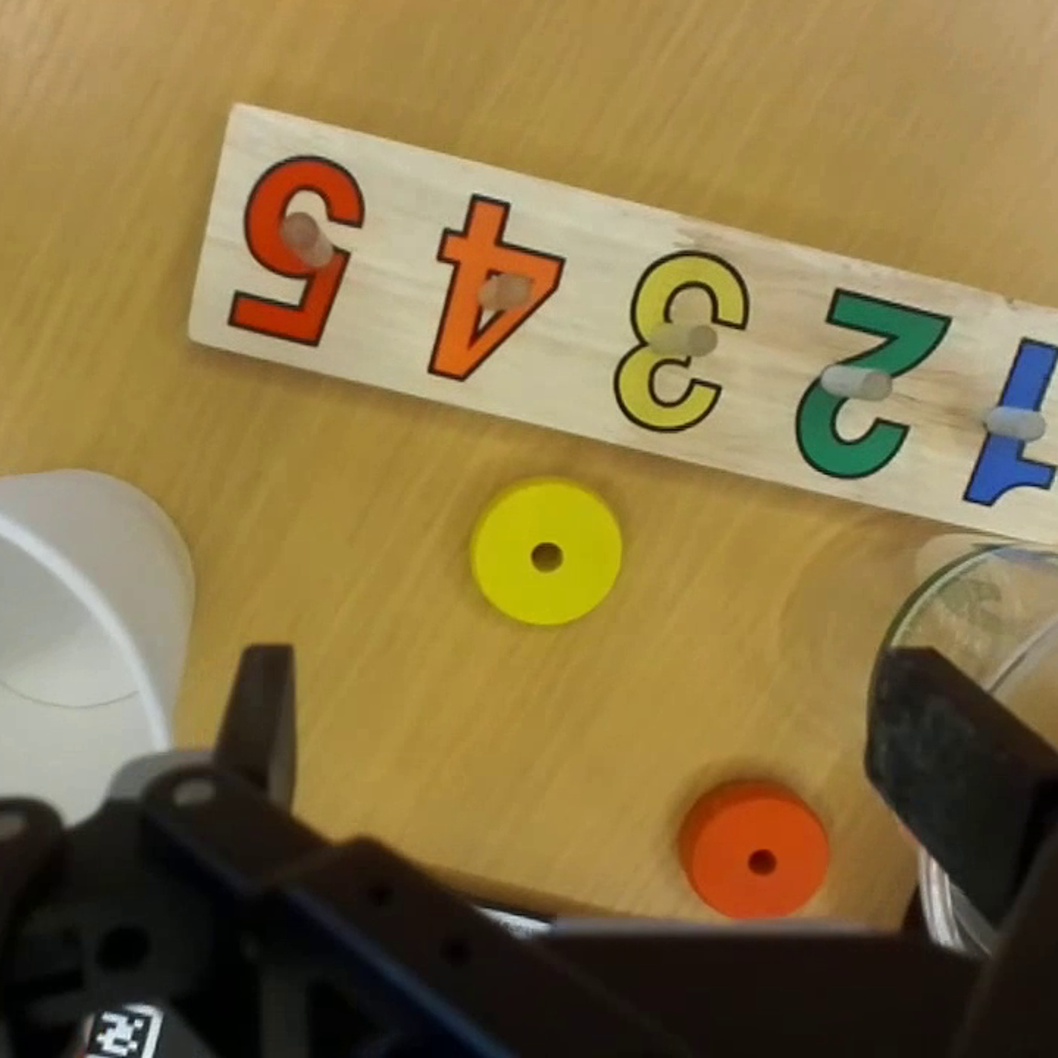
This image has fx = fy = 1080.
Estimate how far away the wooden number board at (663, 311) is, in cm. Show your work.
Real size ≈ 5.3 cm
Edges: (631, 448), (686, 218)
Size in the image = √((686 - 631)² + (448 - 218)²) = 236 px
Depth = focal length · real size / size in the image = 1080 · 5.3 / 236 = 24.3 cm
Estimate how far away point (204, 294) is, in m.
0.246
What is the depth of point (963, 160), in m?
0.252
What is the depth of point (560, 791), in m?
0.285
